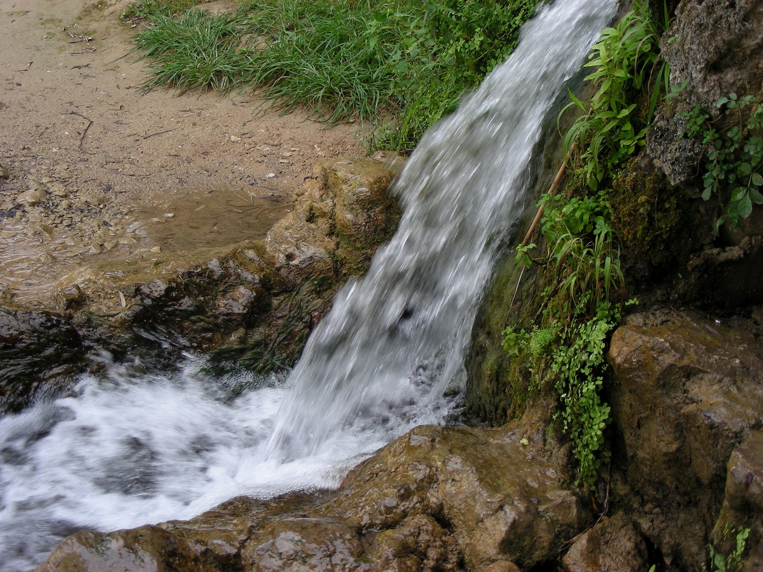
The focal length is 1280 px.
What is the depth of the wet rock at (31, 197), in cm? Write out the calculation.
Edge pixels: (17, 202), (45, 192)
Real size ≈ 8.2 cm
Size in pixels = √((45 - 17)² + (202 - 192)²) = 30 px
Distance = focal length × real size / size in pixels = 1280 × 8.2 / 30 = 349.9 cm
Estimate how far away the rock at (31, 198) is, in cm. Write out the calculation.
Edge pixels: (17, 202), (45, 192)
Real size ≈ 8.1 cm
Size in pixels = √((45 - 17)² + (202 - 192)²) = 30 px
Distance = focal length × real size / size in pixels = 1280 × 8.1 / 30 = 345.6 cm
